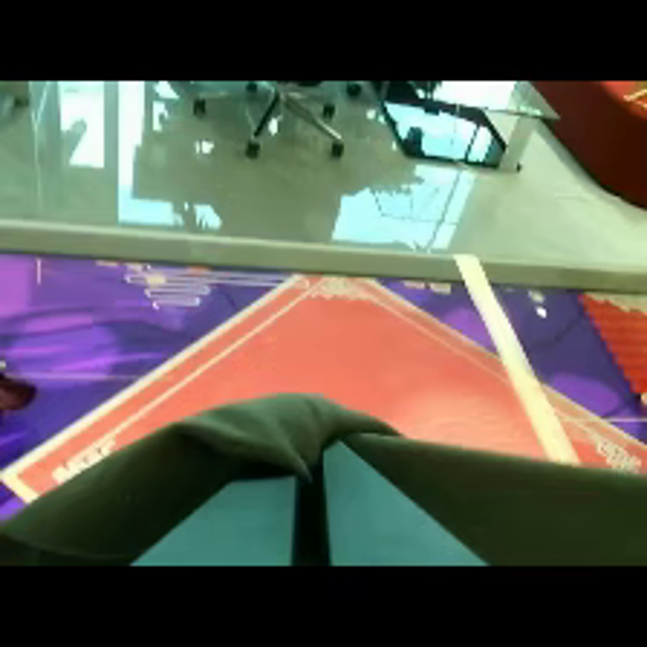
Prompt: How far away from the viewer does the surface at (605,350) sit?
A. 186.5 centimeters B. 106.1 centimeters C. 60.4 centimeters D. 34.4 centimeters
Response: B

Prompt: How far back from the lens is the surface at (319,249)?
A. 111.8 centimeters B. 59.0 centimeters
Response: A

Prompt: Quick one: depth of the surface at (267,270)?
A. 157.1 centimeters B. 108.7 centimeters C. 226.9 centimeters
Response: B

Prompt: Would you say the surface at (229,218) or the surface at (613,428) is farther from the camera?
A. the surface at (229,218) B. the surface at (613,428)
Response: A

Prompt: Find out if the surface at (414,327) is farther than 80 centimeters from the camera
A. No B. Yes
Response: B

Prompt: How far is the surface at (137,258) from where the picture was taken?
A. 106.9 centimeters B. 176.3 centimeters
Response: A

